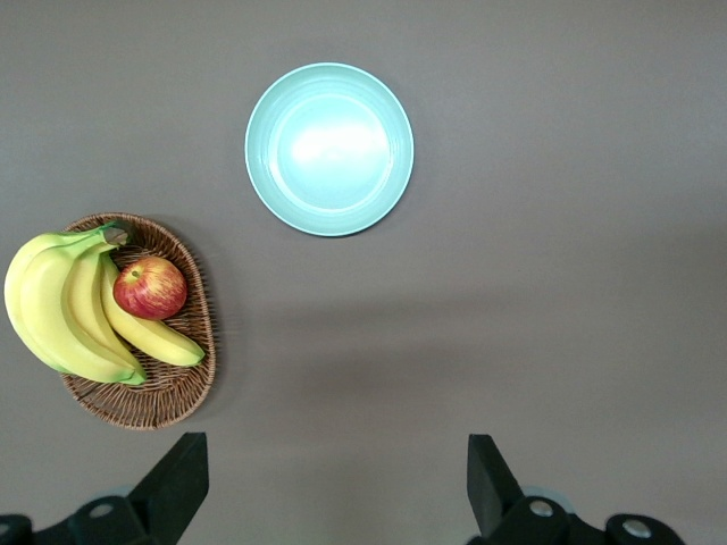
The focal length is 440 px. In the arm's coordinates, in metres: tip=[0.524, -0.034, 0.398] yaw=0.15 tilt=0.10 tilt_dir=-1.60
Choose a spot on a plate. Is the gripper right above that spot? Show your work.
Plate: at (329, 141)
Spot straight below the gripper: (364, 265)
Offset right in the picture ≈ -0.040 m
Offset up in the picture ≈ 0.154 m
Picture right, in the arm's axes = (cos(yaw), sin(yaw)) = (cos(0.15), sin(0.15)) = (0.989, 0.149)
Picture up, in the arm's axes = (-sin(yaw), cos(yaw)) = (-0.149, 0.989)
Move = offset right * picture right + offset up * picture up = -0.040 * (0.989, 0.149) + 0.154 * (-0.149, 0.989) = (-0.063, 0.146) m
New position = tip + move = (0.524, -0.034) + (-0.063, 0.146) = (0.461, 0.112) m
Distance to move = sqrt((-0.063)^2 + 0.146^2) = 0.159 m
Lined up (within 0.02 m)? 0.159 >= 0.02, so no
